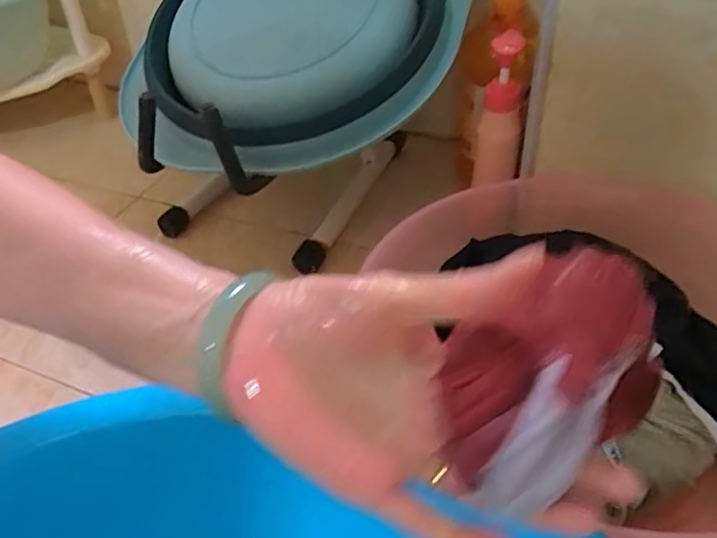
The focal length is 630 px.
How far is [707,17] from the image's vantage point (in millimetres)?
518

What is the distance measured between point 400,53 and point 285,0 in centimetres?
16.3

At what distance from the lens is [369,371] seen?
0.837 ft

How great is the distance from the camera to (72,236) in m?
0.280

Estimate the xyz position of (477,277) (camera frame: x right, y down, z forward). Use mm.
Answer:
(44, 3, 235)

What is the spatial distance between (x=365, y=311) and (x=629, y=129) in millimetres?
453

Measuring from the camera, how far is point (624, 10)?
52.5cm

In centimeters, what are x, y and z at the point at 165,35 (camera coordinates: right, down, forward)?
(-22.3, -27.0, 70.7)

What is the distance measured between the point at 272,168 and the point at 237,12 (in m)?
0.234

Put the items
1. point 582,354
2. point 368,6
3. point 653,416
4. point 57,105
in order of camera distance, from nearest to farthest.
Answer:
point 582,354, point 653,416, point 368,6, point 57,105

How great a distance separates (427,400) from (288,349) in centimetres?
6.3

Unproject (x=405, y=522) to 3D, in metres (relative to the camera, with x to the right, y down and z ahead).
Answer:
(0.019, 0.103, 0.257)

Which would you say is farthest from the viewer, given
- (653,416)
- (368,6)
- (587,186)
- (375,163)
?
(375,163)

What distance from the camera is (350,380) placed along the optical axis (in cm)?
25.6

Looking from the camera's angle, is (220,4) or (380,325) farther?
(220,4)

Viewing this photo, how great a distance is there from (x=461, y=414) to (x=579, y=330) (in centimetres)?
5.9

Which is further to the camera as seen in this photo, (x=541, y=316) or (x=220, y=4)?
(x=220, y=4)

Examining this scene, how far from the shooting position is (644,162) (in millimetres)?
600

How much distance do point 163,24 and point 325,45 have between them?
7.58 inches

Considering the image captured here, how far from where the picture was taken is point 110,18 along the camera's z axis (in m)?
1.038

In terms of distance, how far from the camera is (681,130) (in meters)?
0.583

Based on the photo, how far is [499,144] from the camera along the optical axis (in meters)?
0.647

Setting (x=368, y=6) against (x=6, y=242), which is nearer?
(x=6, y=242)
